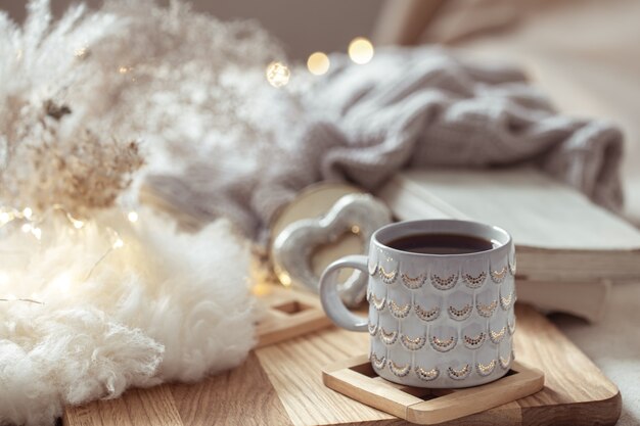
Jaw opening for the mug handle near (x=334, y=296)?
Around 33 millimetres
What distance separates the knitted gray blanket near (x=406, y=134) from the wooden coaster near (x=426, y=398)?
Around 340 millimetres
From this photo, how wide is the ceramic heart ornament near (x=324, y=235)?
Around 93 millimetres
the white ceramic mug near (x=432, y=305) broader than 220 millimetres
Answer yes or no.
No
